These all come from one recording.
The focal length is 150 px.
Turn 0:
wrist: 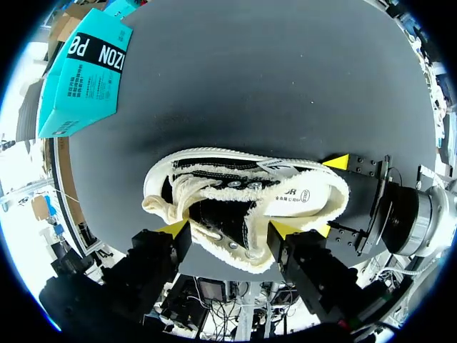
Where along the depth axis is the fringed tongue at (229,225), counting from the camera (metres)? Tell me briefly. Somewhere near 0.106 meters.
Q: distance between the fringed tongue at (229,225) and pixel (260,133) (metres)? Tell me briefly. About 0.124 meters, straight-line.
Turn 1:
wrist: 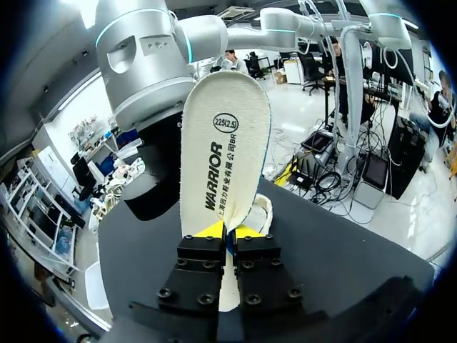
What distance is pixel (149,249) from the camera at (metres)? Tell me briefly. 0.360 meters from the camera.
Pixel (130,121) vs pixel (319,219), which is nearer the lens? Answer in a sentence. Pixel (130,121) is in front.
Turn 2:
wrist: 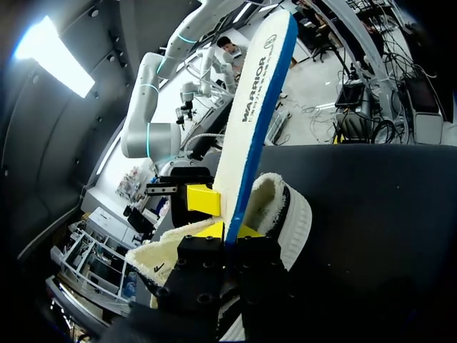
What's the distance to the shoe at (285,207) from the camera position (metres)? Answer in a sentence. The shoe at (285,207) sits about 0.122 meters away.
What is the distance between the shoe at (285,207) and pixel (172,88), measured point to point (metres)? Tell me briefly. approx 4.921 meters
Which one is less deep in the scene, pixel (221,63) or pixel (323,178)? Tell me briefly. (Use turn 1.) Pixel (323,178), I think.
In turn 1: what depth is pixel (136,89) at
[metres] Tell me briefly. Roughly 0.099 meters.
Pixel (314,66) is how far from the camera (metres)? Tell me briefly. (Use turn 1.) Looks like 2.355 meters.
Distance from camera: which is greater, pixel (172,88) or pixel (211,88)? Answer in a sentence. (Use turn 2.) Pixel (172,88) is the farther one.
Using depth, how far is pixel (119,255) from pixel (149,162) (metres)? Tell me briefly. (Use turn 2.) 2.794 meters or so.
